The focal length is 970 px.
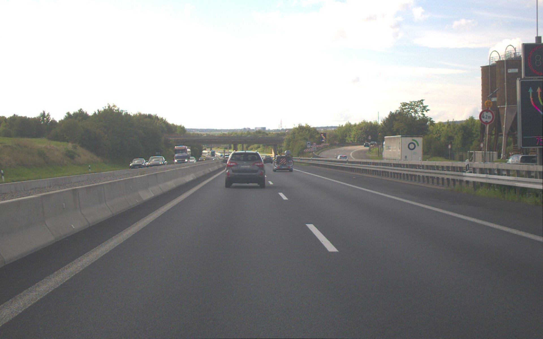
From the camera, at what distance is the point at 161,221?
2190 cm

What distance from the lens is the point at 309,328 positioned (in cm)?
855

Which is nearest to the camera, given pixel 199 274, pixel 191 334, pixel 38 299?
pixel 191 334

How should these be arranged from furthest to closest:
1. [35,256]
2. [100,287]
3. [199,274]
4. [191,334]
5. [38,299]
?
[35,256]
[199,274]
[100,287]
[38,299]
[191,334]

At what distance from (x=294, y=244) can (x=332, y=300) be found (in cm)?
622

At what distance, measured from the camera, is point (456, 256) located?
14667mm

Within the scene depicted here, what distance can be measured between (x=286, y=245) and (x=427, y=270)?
148 inches

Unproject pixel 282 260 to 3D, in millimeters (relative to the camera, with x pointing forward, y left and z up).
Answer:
(14102, -192, -1366)

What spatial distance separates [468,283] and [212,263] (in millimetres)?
3729

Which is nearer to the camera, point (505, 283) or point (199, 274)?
point (505, 283)

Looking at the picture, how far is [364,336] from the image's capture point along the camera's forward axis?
822 centimetres

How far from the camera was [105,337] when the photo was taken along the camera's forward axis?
8100 mm

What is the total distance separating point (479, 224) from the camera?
2092 cm

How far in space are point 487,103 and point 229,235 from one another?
30008 mm

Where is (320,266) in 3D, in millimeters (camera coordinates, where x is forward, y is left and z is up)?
(13205, -685, -1362)

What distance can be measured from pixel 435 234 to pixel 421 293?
8.09 metres

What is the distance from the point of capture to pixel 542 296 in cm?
1043

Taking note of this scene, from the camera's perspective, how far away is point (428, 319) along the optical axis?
906cm

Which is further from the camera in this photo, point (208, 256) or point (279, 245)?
point (279, 245)

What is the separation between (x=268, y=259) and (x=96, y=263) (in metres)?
2.53

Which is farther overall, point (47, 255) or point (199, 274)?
point (47, 255)

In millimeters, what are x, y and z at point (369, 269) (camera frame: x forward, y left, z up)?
(12872, -1327, -1372)

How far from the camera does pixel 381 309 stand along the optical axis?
9.60m
